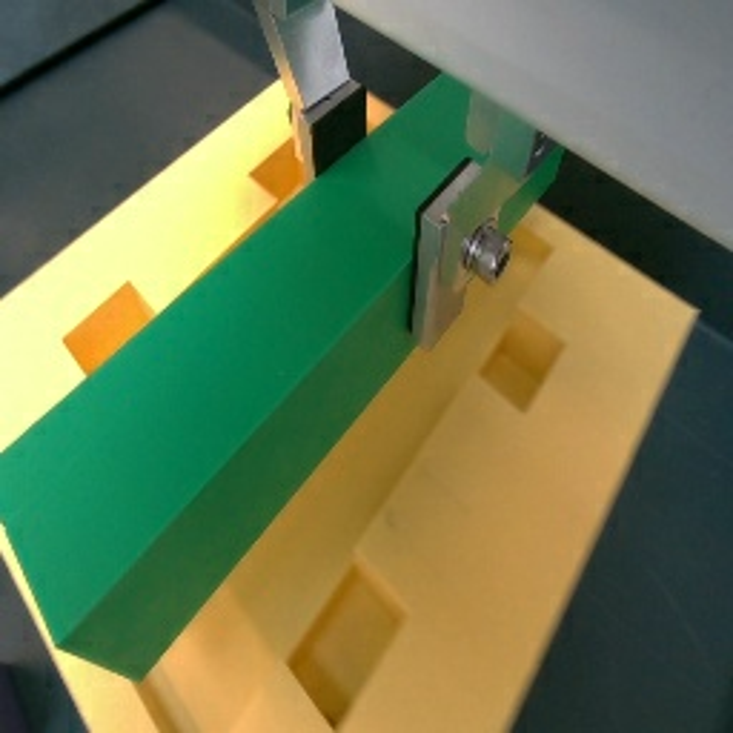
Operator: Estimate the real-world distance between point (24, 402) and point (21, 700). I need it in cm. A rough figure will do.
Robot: 9
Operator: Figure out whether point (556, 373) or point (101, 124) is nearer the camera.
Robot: point (556, 373)
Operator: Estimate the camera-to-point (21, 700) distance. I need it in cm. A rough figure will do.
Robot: 18
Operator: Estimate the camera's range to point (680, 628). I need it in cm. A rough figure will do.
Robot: 18
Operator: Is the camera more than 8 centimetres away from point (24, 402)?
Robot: Yes.
